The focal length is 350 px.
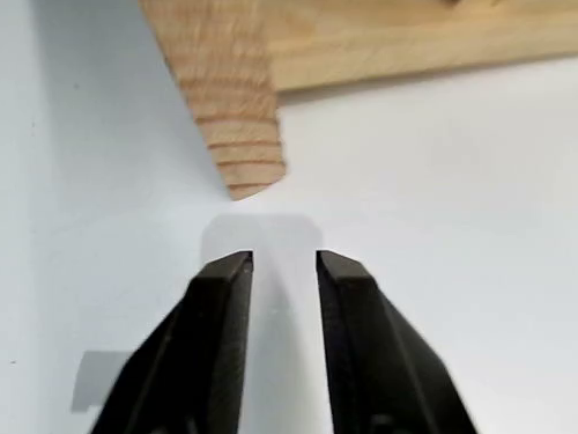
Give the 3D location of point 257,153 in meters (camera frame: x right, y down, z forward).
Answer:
(-0.011, -0.022, 0.124)

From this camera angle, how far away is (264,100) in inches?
4.32

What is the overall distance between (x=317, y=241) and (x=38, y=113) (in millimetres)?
135

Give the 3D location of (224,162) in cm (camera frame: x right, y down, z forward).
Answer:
(-2.2, -1.8, 12.2)

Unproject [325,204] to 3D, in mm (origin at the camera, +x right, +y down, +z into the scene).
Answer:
(14, -5, 135)

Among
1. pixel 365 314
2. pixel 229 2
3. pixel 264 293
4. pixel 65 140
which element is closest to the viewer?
pixel 365 314

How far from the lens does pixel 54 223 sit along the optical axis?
13.0 centimetres

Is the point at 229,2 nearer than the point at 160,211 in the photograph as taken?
Yes

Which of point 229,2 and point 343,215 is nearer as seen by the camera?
point 229,2

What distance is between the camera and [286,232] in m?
0.129

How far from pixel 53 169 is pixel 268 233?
0.298ft

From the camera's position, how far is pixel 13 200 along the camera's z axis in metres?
0.136

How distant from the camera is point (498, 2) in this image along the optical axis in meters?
0.153

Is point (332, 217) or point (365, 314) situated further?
point (332, 217)

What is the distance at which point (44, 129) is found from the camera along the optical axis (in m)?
0.154

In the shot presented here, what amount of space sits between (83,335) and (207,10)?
100 mm

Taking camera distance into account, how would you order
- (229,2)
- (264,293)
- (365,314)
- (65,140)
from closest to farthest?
(365,314) → (229,2) → (264,293) → (65,140)

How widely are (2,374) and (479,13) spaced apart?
216mm

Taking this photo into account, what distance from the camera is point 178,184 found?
13.9cm

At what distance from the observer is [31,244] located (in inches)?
4.96

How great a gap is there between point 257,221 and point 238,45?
0.192 feet

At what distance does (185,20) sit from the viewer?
0.087 metres

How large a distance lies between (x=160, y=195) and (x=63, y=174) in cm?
4.1
